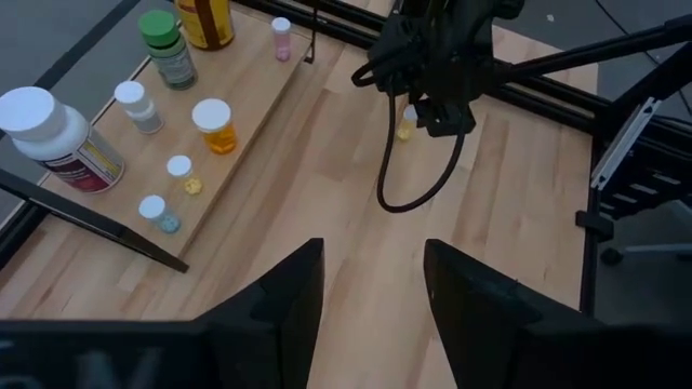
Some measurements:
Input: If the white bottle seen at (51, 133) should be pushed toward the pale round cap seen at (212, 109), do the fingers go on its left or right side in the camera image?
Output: Left.
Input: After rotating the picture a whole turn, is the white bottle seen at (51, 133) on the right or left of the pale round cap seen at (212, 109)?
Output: Left.
